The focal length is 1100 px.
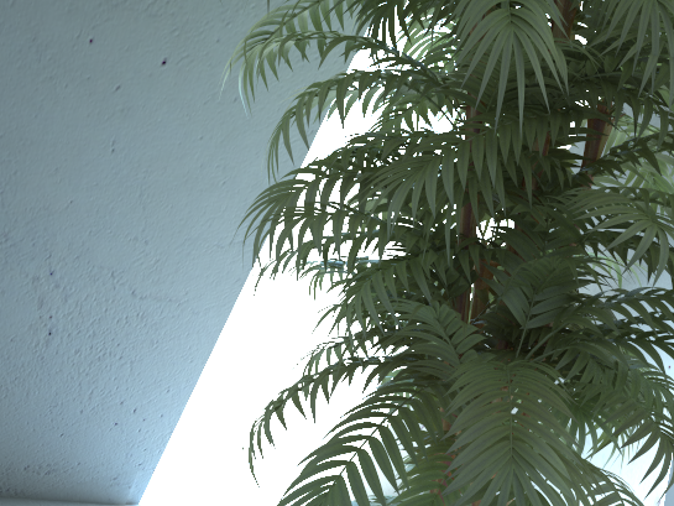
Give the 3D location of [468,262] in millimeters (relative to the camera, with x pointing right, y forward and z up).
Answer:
(180, 1506, -13)

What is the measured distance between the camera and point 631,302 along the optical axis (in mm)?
1423

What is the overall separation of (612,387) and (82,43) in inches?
54.0

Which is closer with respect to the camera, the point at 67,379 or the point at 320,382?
the point at 320,382

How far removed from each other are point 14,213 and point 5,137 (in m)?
0.21

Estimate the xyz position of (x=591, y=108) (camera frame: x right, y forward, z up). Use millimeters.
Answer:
(378, 1624, 215)

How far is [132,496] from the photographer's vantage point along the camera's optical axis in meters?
3.35

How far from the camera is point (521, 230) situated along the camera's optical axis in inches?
63.4

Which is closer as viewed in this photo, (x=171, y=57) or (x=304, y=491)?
(x=304, y=491)

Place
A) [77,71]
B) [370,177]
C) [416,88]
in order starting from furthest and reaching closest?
[77,71] → [416,88] → [370,177]

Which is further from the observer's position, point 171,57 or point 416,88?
point 171,57

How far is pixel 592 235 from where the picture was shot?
154cm

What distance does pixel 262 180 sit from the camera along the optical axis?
8.64 feet

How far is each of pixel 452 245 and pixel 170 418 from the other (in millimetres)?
1773

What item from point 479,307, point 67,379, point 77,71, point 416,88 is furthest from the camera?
point 67,379

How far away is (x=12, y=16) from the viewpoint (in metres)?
2.20

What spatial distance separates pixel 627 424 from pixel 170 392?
194 centimetres

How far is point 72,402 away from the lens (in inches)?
119

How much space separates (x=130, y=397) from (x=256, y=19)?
1219mm

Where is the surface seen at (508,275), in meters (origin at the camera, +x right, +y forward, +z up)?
(0.25, 1.62, -0.03)

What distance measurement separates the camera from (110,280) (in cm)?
274

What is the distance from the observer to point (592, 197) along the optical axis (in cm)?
128

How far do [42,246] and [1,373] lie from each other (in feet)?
1.47
